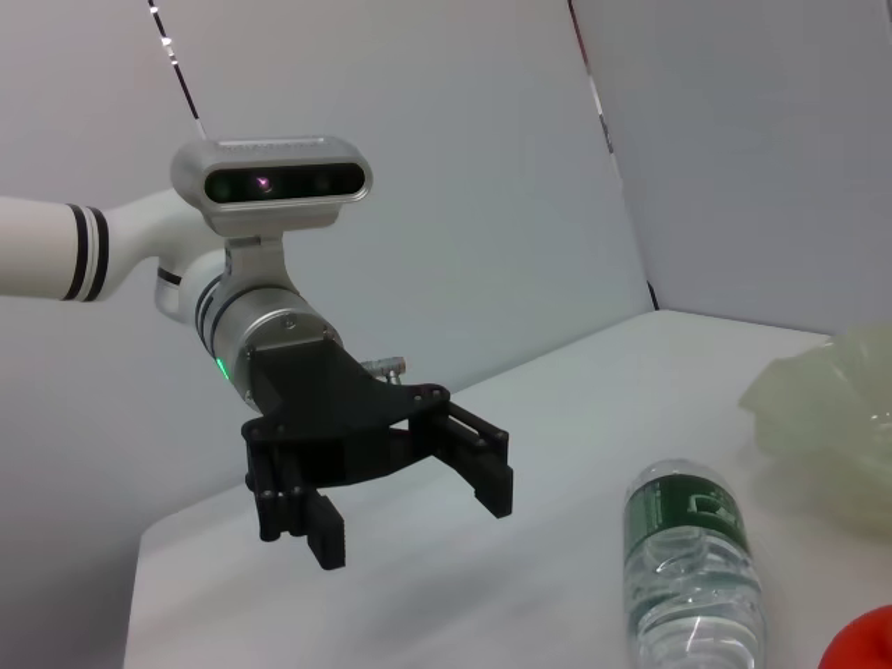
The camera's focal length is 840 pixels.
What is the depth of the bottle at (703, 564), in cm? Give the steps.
Physical span ≈ 5.6 cm
Edge pixels: (625, 564), (751, 564)
Span in the image = 751 − 625 = 126 px
Depth = focal length × physical span / span in the image = 840 × 5.6 / 126 = 37.3 cm
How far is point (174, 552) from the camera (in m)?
0.749
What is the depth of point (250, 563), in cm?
67.1
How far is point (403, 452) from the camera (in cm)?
37.1
